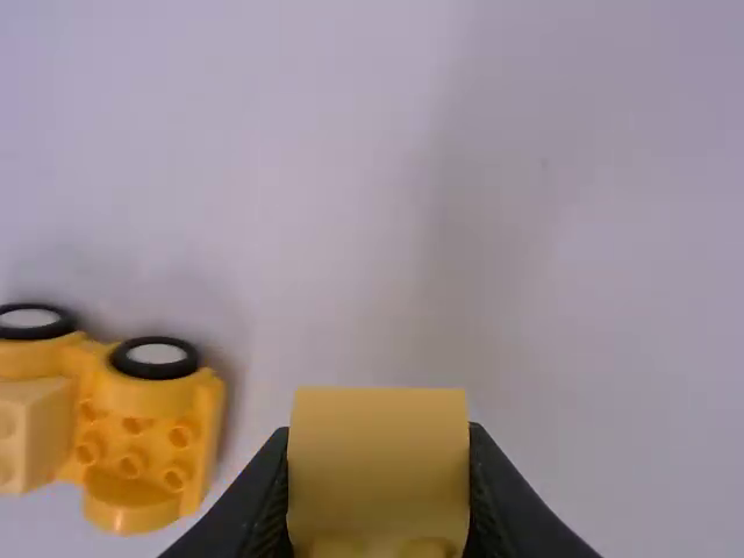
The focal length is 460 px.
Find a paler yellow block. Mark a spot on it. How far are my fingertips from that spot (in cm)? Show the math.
Where the fingertips would meet: at (376, 451), depth ≈ 9.5 cm
Paler yellow block: at (37, 436), depth ≈ 13.9 cm
Ahead = object depth − fingertip depth = 13.9 − 9.5 = 4.4 cm
Right of the fingertips ≈ -10.4 cm
Down from the fingertips ≈ 1.2 cm
Straight-line distance = √(ahead² + right² + down²) = √(4.4² + (-10.4)² + 1.2²) = 11.4 cm
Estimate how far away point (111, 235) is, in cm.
16.0
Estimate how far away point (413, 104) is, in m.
0.138
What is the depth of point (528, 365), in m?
0.150
